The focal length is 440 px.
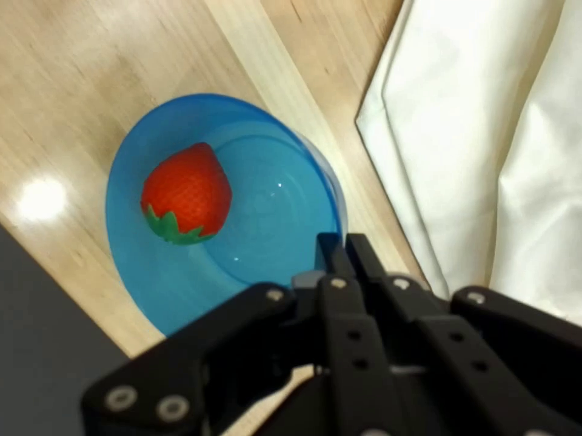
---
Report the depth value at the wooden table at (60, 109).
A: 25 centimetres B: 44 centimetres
A
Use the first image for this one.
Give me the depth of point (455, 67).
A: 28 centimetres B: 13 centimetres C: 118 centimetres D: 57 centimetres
A
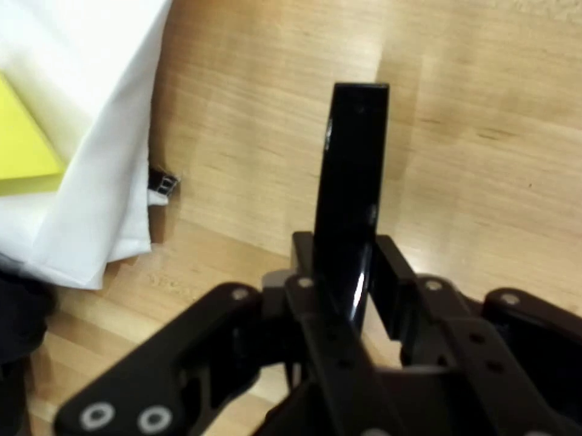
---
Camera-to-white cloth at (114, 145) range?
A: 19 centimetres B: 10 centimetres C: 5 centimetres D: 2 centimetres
A
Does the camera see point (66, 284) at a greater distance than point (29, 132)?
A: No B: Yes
B
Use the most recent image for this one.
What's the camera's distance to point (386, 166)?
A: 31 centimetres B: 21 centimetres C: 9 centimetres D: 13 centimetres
B
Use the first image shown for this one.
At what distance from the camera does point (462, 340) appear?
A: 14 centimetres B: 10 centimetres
B
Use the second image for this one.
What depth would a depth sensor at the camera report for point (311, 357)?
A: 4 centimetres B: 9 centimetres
B
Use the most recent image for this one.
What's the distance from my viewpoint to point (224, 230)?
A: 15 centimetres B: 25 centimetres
B
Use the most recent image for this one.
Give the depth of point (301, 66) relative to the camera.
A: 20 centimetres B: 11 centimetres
A
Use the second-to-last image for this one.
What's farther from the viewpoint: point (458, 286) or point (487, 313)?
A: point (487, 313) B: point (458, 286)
B
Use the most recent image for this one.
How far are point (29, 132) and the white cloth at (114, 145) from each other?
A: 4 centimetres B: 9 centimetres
A
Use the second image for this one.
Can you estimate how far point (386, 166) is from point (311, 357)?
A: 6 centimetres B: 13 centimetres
B
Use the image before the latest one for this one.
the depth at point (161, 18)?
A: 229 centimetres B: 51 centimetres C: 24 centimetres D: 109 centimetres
C
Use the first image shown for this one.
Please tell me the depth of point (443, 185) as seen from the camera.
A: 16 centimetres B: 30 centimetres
B
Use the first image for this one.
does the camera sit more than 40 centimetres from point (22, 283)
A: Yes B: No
B
